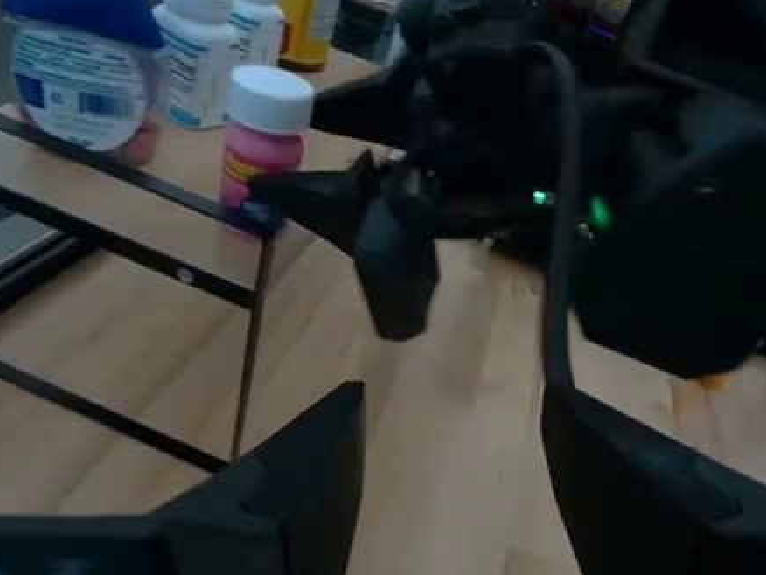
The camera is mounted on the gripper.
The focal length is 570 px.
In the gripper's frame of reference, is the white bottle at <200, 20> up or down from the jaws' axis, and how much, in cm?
up by 10.6 cm
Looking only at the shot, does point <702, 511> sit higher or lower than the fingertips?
lower
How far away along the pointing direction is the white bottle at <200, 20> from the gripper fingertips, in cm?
27.4 cm
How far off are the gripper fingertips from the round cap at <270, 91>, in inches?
8.0 in
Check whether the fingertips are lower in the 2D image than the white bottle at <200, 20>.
yes
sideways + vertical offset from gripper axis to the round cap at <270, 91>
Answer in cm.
left by 7.5 cm and up by 6.3 cm
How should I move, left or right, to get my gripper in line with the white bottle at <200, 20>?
left
